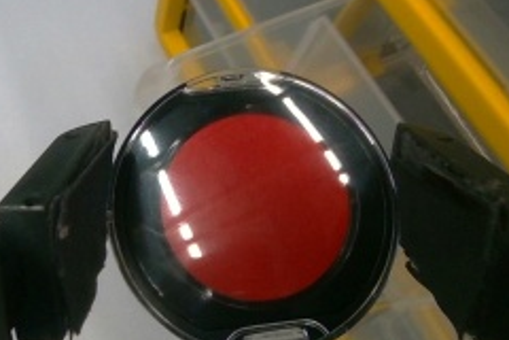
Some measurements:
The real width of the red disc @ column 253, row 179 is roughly 34 mm.
